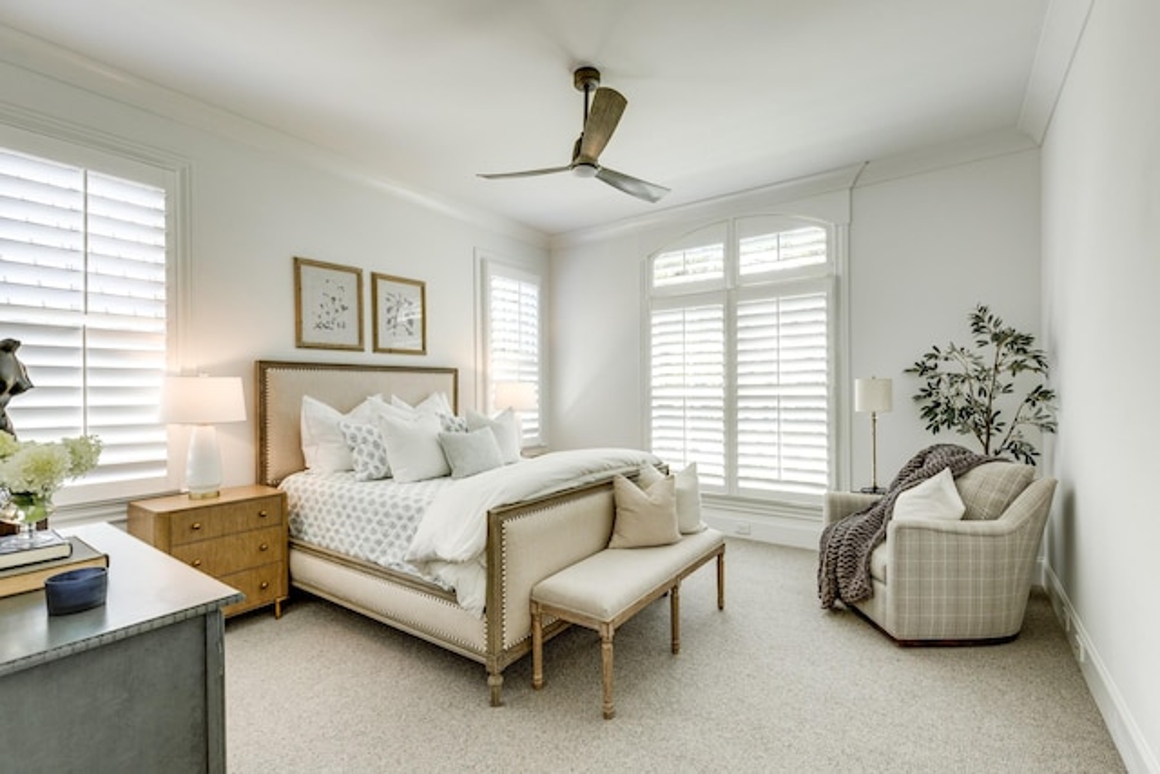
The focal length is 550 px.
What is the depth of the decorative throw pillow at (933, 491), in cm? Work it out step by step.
Opposite edges: (893, 508), (966, 508)
True size ≈ 39.4 cm
Size in the image = 966 − 893 = 73 px
Distance from the camera = focal length × true size ÷ size in the image = 550 × 39.4 ÷ 73 = 296.8 cm
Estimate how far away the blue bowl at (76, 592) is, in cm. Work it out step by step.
Opposite edges: (44, 591), (107, 591)
True size ≈ 13.9 cm
Size in the image = 107 − 44 = 63 px
Distance from the camera = focal length × true size ÷ size in the image = 550 × 13.9 ÷ 63 = 121.3 cm
